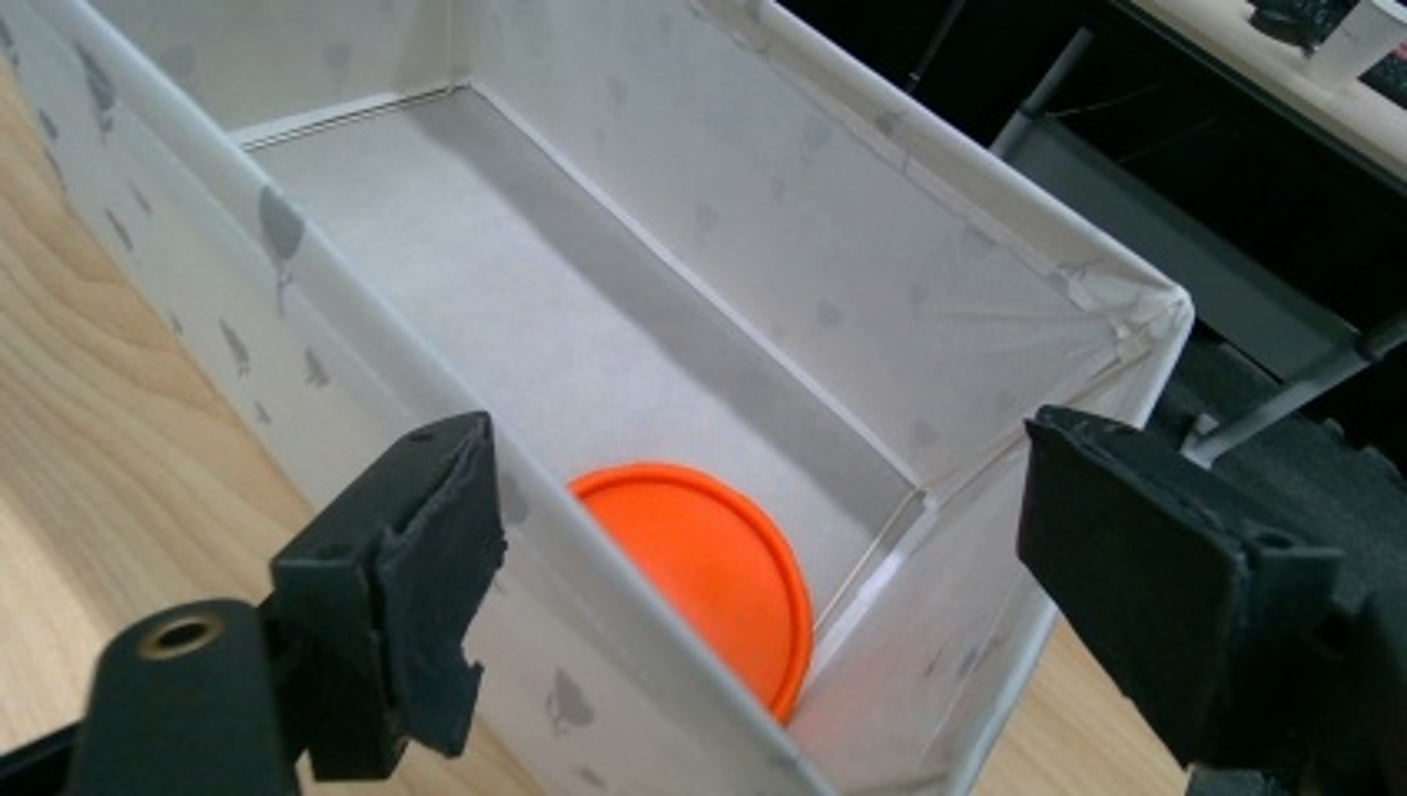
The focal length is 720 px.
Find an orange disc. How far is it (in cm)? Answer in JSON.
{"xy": [701, 538], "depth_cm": 37.1}
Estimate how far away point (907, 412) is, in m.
0.437
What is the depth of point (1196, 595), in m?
0.067
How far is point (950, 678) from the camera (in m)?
0.204
